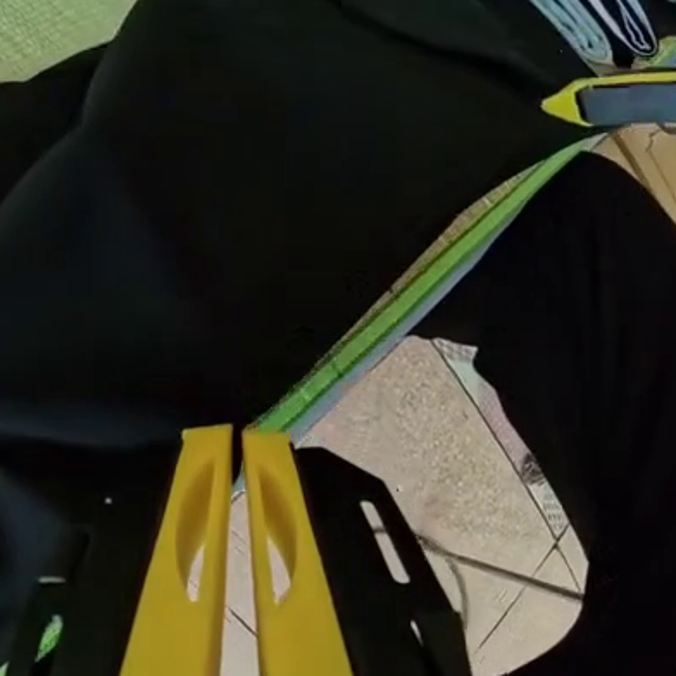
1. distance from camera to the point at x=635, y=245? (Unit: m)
0.357 m.
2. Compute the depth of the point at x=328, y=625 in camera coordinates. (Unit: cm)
6.9 cm.
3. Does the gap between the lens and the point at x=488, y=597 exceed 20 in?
Yes.
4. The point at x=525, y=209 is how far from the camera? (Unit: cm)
39.2 cm.
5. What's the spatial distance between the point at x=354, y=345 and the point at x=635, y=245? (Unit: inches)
10.2 in.
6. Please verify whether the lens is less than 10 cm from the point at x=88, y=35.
No.
